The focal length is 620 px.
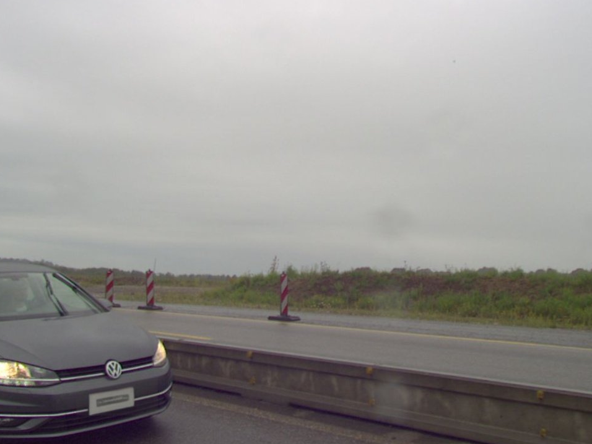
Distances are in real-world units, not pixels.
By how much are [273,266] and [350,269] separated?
7.14 m

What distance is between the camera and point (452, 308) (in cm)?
2117

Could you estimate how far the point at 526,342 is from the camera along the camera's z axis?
12005mm

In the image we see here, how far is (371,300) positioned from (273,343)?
40.1 ft

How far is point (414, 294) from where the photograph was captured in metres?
22.9

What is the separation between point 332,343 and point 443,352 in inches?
78.0

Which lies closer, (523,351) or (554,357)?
(554,357)

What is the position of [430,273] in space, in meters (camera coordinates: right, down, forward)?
(5.31, 2.00, 24.75)

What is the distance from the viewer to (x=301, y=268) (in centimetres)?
2978

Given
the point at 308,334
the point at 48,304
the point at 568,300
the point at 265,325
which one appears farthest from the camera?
the point at 568,300

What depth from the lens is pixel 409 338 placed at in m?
12.3

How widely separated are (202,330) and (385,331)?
4056 millimetres

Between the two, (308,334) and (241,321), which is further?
(241,321)

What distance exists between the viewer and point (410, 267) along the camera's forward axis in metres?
25.1

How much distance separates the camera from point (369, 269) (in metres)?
26.6

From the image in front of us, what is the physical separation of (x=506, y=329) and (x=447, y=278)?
8322mm

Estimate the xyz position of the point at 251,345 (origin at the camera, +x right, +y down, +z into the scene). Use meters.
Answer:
(-0.80, 2.13, 10.90)

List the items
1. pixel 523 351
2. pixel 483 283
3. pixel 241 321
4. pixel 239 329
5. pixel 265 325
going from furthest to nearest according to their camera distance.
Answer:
1. pixel 483 283
2. pixel 241 321
3. pixel 265 325
4. pixel 239 329
5. pixel 523 351

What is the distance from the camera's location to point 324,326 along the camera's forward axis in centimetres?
1469

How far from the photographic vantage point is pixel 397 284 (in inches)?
949

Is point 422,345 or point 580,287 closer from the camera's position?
point 422,345

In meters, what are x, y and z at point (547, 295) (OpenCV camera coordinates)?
(8.10, 2.30, 20.21)

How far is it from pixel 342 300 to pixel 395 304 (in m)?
2.19
